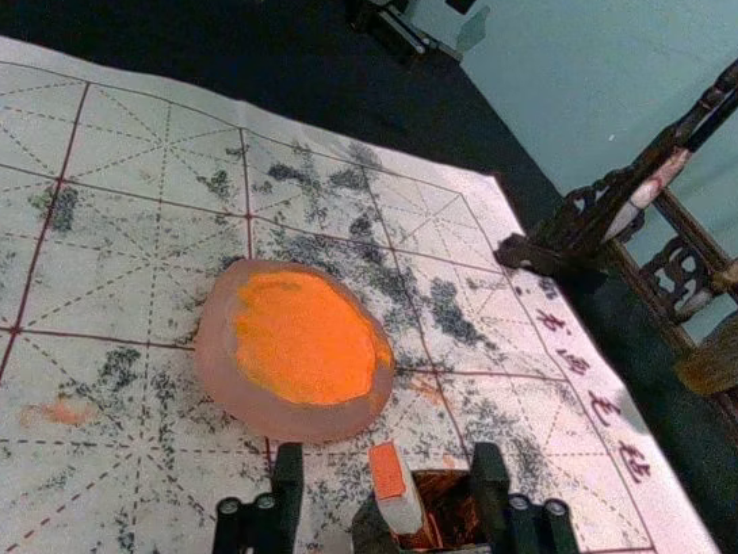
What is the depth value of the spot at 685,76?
47.8 cm.
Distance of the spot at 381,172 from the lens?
43.2 cm.
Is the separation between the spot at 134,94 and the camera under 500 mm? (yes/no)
Yes.
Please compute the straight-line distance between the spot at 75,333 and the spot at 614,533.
26.6 cm.
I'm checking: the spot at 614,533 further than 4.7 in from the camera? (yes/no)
Yes.
